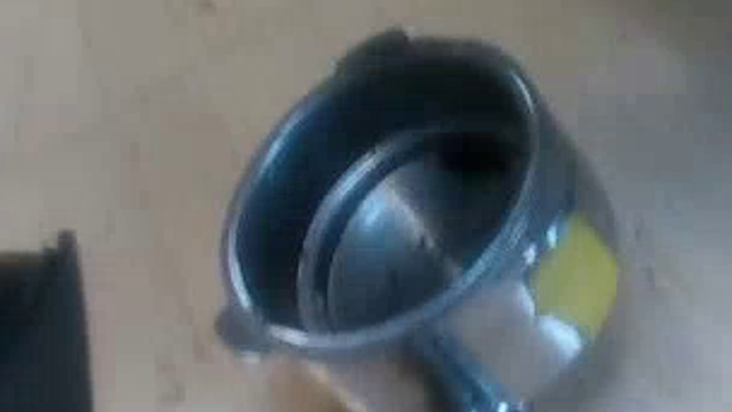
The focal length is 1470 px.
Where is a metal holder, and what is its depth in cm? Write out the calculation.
Position in the image: (417, 239)
Edge pixels: (226, 274), (589, 346)
Size in pixels = sqrt((589 - 226)**2 + (346 - 274)**2) = 370 px
True size ~ 5.8 cm
Distance = focal length * true size / size in pixels = 1470 * 5.8 / 370 = 23.0 cm
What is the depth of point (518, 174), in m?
0.239
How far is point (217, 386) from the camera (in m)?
0.256
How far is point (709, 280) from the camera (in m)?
0.264
